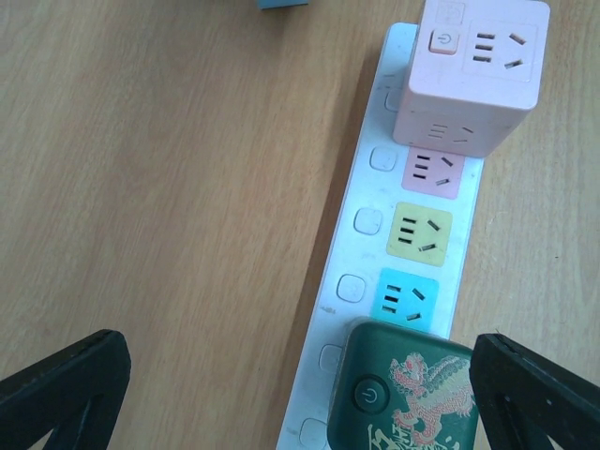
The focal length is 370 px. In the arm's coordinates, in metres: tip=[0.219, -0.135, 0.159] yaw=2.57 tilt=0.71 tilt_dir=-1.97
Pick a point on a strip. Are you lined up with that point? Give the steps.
Strip: at (358, 263)
Going straight down, the gripper lands at: (330, 331)
Error right in the image ≈ 0.018 m
Error up in the image ≈ 0.039 m
Image right, in the arm's axes = (cos(yaw), sin(yaw)) = (cos(2.57), sin(2.57)) = (-0.841, 0.541)
Image up, in the arm's axes = (-sin(yaw), cos(yaw)) = (-0.541, -0.841)
Move = error right × image right + error up × image up = 0.018 × (-0.841, 0.541) + 0.039 × (-0.541, -0.841) = (-0.036, -0.023) m
Goal = tip + move = (0.219, -0.135) + (-0.036, -0.023) = (0.183, -0.158) m
Length of the move = √((-0.036)² + (-0.023)²) = 0.043 m
Lined up (within 0.02 m)? 0.043 ≥ 0.02, so no
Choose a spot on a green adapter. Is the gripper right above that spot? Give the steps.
Green adapter: at (408, 395)
Going straight down, the gripper lands at: (330, 331)
Error right in the image ≈ 0.036 m
Error up in the image ≈ -0.022 m
Image right, in the arm's axes = (cos(yaw), sin(yaw)) = (cos(2.57), sin(2.57)) = (-0.841, 0.541)
Image up, in the arm's axes = (-sin(yaw), cos(yaw)) = (-0.541, -0.841)
Move = error right × image right + error up × image up = 0.036 × (-0.841, 0.541) + (-0.022) × (-0.541, -0.841) = (-0.018, 0.038) m
Goal = tip + move = (0.219, -0.135) + (-0.018, 0.038) = (0.201, -0.097) m
Length of the move = √((-0.018)² + 0.038²) = 0.042 m
Lined up (within 0.02 m)? 0.042 ≥ 0.02, so no
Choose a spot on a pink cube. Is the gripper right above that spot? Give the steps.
Pink cube: at (478, 76)
Going straight down, the gripper lands at: (330, 331)
Error right in the image ≈ 0.076 m
Error up in the image ≈ 0.120 m
Image right, in the arm's axes = (cos(yaw), sin(yaw)) = (cos(2.57), sin(2.57)) = (-0.841, 0.541)
Image up, in the arm's axes = (-sin(yaw), cos(yaw)) = (-0.541, -0.841)
Move = error right × image right + error up × image up = 0.076 × (-0.841, 0.541) + 0.120 × (-0.541, -0.841) = (-0.129, -0.060) m
Goal = tip + move = (0.219, -0.135) + (-0.129, -0.060) = (0.090, -0.195) m
Length of the move = √((-0.129)² + (-0.060)²) = 0.142 m
Lined up (within 0.02 m)? 0.142 ≥ 0.02, so no
